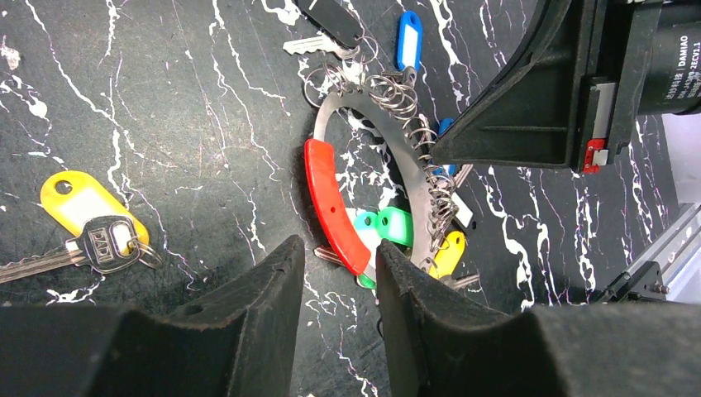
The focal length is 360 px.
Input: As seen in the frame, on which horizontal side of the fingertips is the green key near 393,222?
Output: Right
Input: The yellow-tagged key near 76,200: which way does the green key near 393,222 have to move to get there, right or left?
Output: Left
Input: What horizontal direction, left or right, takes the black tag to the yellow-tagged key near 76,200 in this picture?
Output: Left
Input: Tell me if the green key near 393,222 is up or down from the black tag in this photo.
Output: Down
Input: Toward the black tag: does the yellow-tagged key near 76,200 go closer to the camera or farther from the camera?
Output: Farther
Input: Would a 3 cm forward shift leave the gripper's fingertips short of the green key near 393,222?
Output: Yes
